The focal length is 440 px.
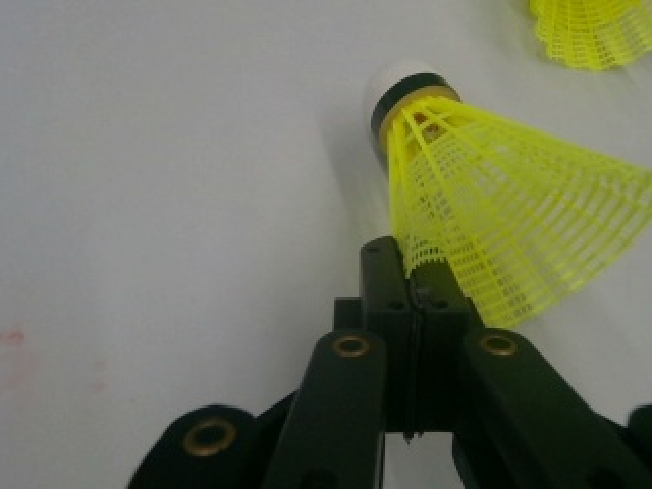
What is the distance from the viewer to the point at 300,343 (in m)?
0.120

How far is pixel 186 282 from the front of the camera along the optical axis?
124mm

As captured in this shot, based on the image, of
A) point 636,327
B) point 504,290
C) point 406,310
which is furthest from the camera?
point 636,327

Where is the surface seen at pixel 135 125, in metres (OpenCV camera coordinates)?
(-0.060, -0.038, 0.145)

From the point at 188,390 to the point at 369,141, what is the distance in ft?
0.309

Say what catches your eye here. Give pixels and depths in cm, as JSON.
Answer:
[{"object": "yellow shuttlecock", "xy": [500, 204], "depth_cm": 10.3}]

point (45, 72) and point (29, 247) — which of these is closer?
point (29, 247)

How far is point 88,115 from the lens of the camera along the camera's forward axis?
144mm

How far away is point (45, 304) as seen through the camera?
11.9 centimetres

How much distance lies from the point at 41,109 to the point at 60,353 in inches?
3.09

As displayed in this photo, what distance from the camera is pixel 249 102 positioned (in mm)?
152

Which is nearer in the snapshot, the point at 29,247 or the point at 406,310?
the point at 406,310

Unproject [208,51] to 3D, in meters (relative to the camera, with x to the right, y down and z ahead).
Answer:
(-0.041, -0.068, 0.160)

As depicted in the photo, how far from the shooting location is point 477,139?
0.320 feet

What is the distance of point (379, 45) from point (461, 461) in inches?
5.90

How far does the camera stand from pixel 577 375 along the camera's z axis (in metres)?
0.121

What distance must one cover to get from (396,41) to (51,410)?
0.163 m

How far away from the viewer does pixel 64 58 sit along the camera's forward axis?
153 mm
